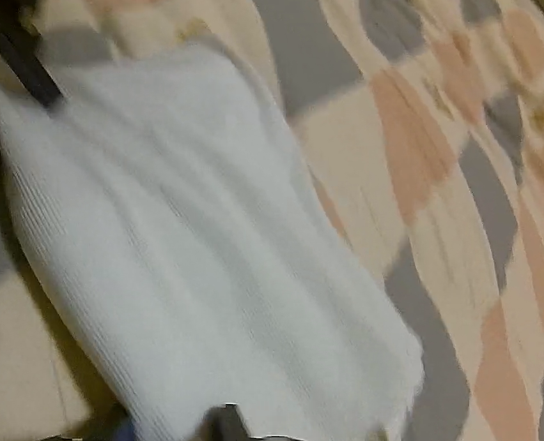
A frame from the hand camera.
[request] I'm checking: the garment at pixel (185, 238) further than 10 inches from the camera?
[reply] no
[request] From the camera's point of view, is the spot at (220, 356) more than 4 inches away?
[reply] yes
[request] How far would I have to move to get from the garment at pixel (185, 238) to the spot at (396, 237) in a straight line in inches? Tell me briefly.
[reply] Straight line: 8.4 inches.
[request] Relative to the camera, is the spot at (396, 237) nearer than the quilt at pixel (473, 149)?
[reply] yes
[request] How much deeper does the spot at (394, 103) sit in the image than the spot at (374, 272) in inches? Tell me briefly.
[reply] Close to 5.8 inches.
[request] Are the camera and the spot at (401, 313) separated by more than 30 inches?
[reply] no
[request] Estimate the distance between the camera and the spot at (450, 156). (in inches) Tell me briefly.
[reply] Close to 18.2 inches.
[request] How far into the scene is the spot at (149, 67), counting from the camera in inches? Tell me briefly.
[reply] Somewhere near 8.7 inches.
